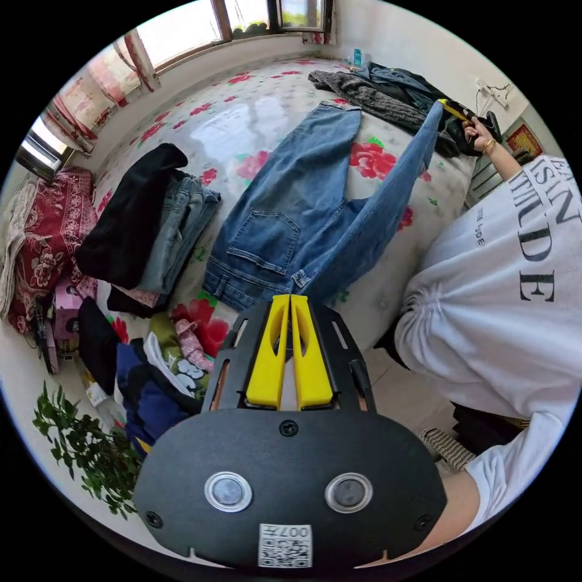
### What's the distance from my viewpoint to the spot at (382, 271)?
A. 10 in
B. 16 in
B

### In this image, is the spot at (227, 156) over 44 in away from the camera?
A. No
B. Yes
A

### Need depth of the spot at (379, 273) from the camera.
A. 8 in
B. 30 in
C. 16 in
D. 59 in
C

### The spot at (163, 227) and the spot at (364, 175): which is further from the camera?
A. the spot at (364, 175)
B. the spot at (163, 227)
A

